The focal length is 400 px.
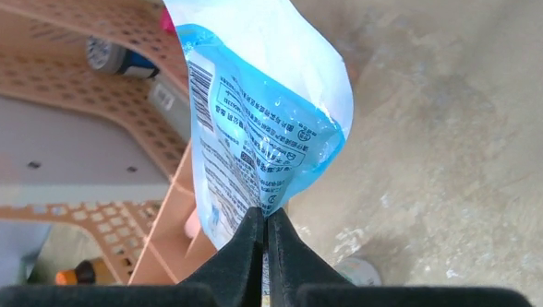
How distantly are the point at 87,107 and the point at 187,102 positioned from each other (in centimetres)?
10.4

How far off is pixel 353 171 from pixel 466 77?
11.7cm

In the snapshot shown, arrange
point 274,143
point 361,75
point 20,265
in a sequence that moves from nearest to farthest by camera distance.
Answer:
point 274,143 < point 361,75 < point 20,265

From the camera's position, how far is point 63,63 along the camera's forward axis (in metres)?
0.48

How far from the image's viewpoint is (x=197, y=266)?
403 millimetres

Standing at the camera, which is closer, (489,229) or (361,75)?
(489,229)

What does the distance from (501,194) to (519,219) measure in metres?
0.02

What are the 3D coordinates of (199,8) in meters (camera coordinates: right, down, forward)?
(-0.024, -0.047, 0.133)

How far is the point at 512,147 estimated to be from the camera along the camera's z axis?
0.28 meters

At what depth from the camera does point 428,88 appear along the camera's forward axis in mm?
314

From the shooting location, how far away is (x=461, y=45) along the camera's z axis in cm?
29.8

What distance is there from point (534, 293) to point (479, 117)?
0.13 metres

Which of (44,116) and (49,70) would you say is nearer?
(44,116)

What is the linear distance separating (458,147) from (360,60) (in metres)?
0.11

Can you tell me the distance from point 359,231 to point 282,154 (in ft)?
0.82

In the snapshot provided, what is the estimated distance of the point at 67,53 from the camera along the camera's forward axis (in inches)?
19.31

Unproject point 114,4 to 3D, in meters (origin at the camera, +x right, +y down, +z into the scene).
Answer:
(-0.169, -0.160, 0.436)

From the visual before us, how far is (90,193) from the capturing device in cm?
32.2

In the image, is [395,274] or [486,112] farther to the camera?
[395,274]

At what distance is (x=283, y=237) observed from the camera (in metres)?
0.11

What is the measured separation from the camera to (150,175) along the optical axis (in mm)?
378

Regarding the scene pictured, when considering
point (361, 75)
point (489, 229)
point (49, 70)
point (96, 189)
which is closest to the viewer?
point (489, 229)

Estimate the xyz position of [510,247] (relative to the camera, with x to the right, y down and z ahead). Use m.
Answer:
(0.168, 0.067, 0.278)
